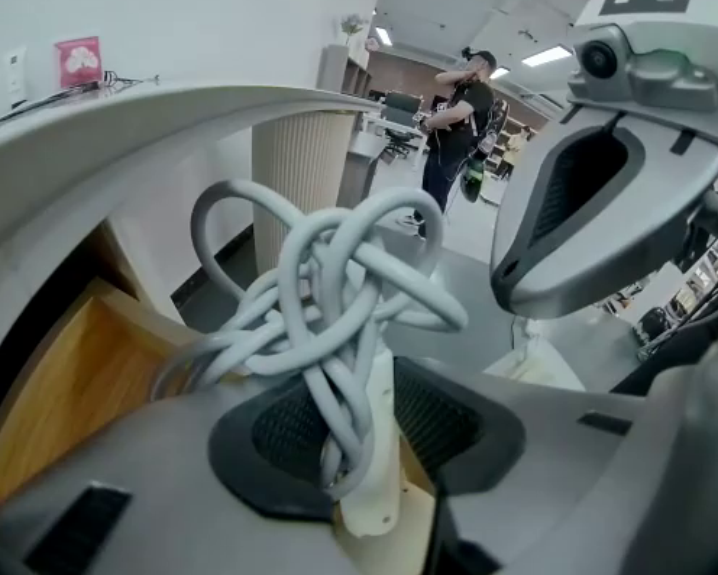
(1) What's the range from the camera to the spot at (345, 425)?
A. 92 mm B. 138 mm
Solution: A
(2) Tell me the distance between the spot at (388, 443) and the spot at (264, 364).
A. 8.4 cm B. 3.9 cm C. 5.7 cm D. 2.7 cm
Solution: A
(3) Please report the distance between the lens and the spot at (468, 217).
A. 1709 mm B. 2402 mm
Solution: B
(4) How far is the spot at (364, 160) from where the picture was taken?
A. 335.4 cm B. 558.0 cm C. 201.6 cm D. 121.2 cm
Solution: D
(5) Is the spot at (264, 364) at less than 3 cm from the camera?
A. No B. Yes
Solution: A
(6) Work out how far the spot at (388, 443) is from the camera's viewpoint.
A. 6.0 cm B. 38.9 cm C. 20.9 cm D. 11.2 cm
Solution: D
